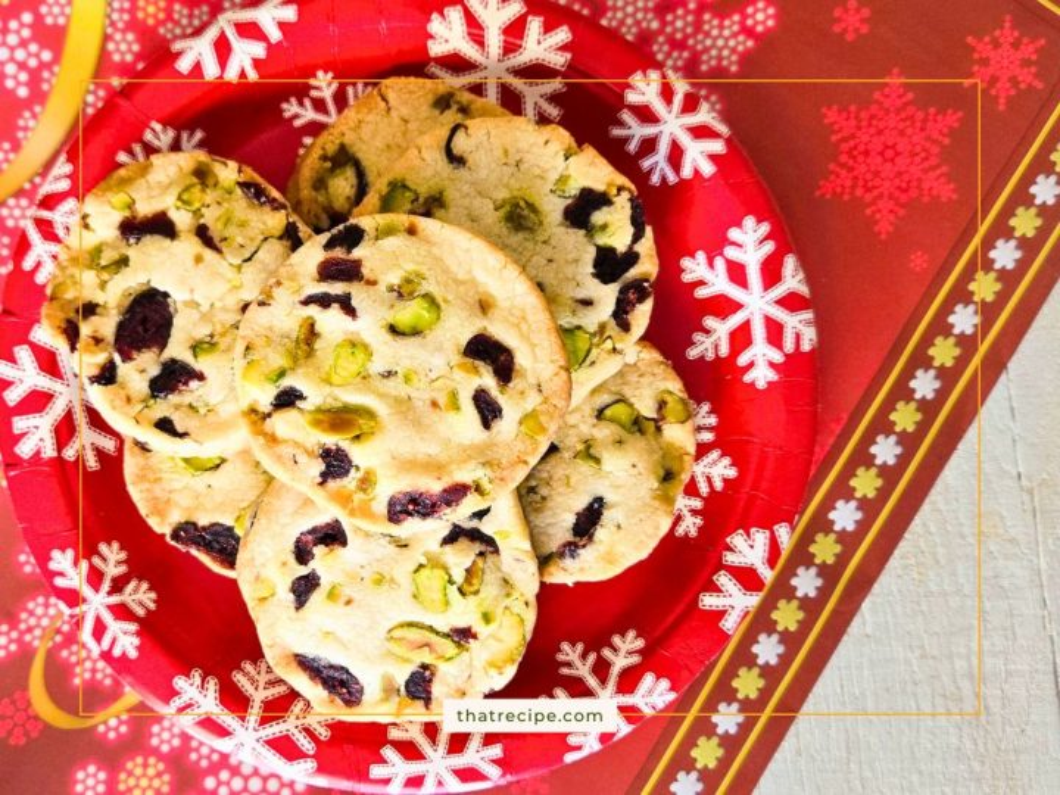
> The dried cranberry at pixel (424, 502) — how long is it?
approximately 1.7 cm
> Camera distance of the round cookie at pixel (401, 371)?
approximately 25.5 cm
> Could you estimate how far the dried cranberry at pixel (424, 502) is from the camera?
approximately 25.6 cm
